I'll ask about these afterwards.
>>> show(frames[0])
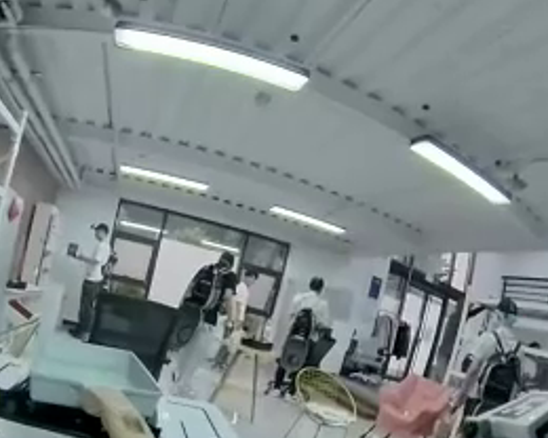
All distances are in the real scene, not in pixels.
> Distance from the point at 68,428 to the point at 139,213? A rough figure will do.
475 cm.
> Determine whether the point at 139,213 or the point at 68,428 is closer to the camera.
The point at 68,428.
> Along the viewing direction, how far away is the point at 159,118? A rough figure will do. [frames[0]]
364 cm.
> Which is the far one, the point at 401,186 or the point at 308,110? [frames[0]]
The point at 401,186.
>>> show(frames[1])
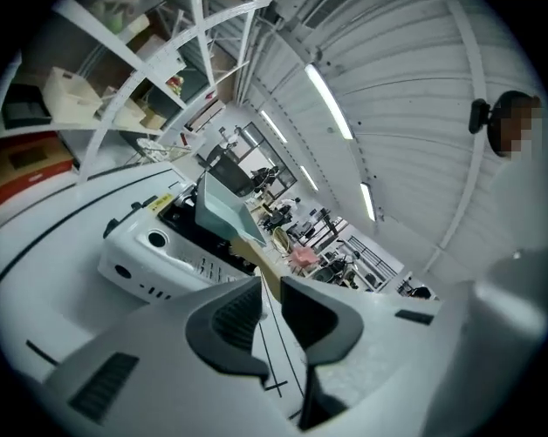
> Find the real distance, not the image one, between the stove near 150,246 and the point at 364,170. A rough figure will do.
320 cm.
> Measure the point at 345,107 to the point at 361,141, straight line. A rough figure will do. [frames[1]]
67 cm.
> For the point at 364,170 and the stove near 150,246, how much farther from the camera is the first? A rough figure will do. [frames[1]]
225 cm.
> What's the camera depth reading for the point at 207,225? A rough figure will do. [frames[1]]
20 cm.
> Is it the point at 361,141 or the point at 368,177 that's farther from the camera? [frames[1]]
The point at 368,177.
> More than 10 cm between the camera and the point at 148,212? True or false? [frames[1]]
True.
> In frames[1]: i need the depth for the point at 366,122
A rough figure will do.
153 cm.
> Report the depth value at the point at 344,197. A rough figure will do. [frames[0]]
510 cm.
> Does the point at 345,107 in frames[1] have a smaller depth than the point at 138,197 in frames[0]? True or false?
True.
